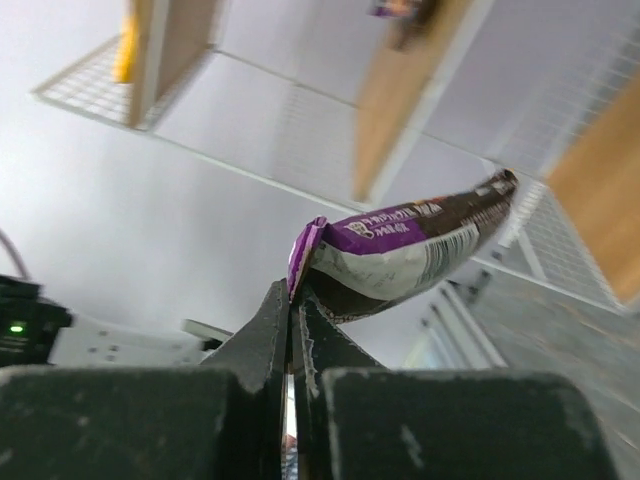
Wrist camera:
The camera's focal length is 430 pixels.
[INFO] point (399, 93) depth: 293 millimetres
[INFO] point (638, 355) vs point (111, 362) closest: Point (638, 355)
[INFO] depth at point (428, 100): 268 millimetres
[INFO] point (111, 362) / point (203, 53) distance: 313 millimetres
